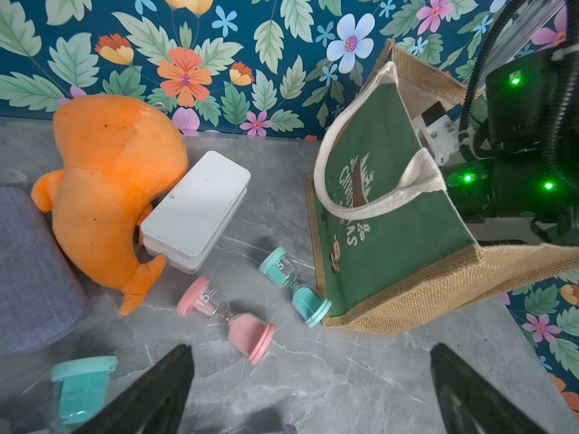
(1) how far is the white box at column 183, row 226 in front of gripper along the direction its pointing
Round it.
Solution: 17 cm
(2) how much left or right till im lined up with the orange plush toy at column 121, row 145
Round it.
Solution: 20 cm left
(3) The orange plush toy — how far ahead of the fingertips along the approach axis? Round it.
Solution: 19 cm
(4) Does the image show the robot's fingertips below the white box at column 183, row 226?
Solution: yes
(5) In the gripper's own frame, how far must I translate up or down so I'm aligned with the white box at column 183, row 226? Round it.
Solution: 4 cm down
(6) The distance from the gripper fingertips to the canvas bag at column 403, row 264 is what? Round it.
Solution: 15 cm
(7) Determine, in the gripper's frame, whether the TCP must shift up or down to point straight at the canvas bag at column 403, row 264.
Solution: down
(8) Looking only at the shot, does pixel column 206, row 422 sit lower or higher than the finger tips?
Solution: lower
